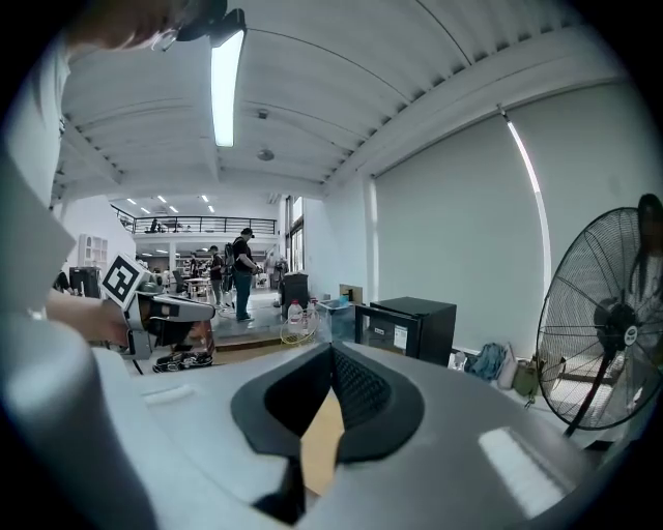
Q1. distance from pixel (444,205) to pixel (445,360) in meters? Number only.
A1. 1.32

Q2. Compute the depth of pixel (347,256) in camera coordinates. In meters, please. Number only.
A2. 2.34

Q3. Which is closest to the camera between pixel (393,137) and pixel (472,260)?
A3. pixel (472,260)

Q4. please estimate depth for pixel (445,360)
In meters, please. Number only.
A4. 0.72

